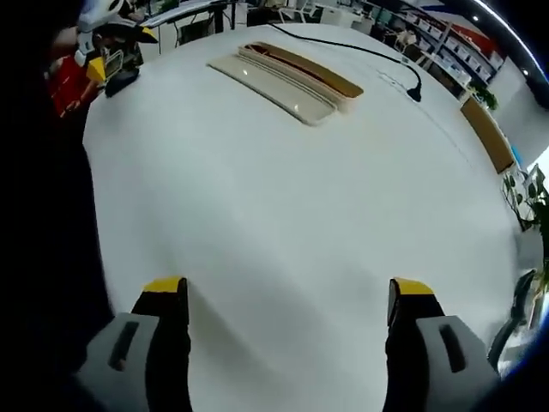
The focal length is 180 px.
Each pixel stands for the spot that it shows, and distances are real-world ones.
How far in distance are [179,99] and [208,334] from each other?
0.884 feet

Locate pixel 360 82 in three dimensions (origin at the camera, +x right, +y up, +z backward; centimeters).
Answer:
(13.7, 21.1, -25.5)

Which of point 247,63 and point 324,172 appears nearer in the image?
point 324,172

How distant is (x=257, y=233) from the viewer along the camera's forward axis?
0.135 metres

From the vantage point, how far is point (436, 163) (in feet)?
0.648

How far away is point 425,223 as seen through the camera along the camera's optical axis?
0.154 meters

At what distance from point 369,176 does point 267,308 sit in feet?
0.495

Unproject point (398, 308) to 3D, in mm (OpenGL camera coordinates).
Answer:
(56, -53, -64)

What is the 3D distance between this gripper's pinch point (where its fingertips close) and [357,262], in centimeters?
4.8

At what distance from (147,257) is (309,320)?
0.138 m

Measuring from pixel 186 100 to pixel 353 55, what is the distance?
41.6 cm

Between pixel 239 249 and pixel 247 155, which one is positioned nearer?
pixel 239 249

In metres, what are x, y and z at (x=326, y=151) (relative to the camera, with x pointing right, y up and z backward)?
(0.042, 0.049, -0.174)

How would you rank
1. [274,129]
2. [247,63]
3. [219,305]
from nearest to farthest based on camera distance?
[219,305] → [274,129] → [247,63]

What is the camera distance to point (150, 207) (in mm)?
131

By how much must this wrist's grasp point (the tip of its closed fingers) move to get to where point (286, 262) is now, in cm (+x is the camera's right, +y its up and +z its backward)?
(-0.9, 1.0, 0.0)

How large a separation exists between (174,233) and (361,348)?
0.180 meters

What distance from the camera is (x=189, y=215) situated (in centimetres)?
13.4

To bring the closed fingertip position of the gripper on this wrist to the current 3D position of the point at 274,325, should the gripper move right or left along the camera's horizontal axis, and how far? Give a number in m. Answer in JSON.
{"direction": "left", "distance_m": 0.019}

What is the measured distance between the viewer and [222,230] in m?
0.132

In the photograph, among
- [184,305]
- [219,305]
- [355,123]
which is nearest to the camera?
[184,305]

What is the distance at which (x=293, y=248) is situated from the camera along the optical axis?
0.436 ft

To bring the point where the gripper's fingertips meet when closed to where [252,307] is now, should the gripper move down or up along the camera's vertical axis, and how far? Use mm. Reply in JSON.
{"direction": "down", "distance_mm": 21}

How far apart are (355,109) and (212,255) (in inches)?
9.50

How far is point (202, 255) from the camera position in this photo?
0.123m

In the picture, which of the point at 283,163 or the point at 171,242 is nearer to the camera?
the point at 171,242

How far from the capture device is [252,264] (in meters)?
0.125
